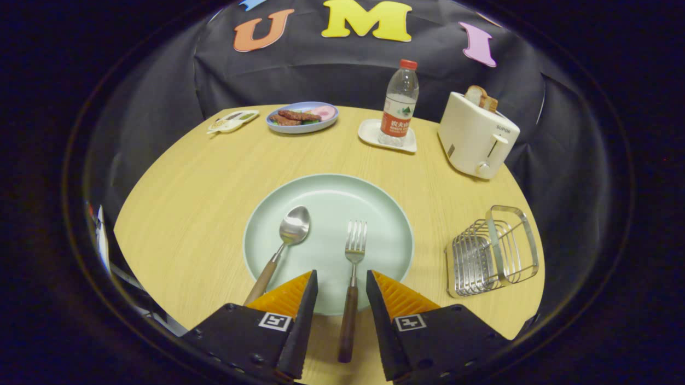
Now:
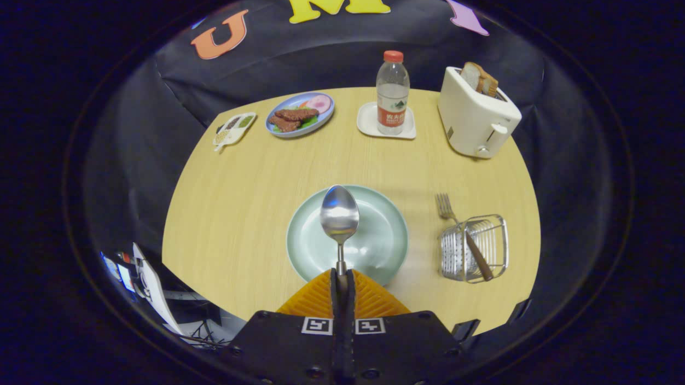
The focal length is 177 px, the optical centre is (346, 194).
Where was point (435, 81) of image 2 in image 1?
[436, 114]
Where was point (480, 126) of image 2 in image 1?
[482, 138]
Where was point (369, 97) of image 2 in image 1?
[372, 115]
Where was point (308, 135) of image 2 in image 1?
[305, 135]
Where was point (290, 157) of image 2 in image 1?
[281, 150]
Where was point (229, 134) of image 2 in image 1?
[226, 123]
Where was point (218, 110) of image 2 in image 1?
[223, 106]
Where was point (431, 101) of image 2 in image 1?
[431, 129]
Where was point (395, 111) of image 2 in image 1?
[401, 118]
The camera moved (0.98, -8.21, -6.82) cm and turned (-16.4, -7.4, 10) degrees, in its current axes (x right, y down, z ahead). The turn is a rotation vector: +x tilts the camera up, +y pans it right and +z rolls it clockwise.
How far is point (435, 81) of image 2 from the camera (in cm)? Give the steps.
Same point in image 1: (436, 114)
Lens distortion: too large to triangulate
Estimated depth ~ 47.5 cm
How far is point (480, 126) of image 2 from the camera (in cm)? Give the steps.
Same point in image 1: (482, 138)
Lens distortion: too large to triangulate
Estimated depth ~ 22.7 cm
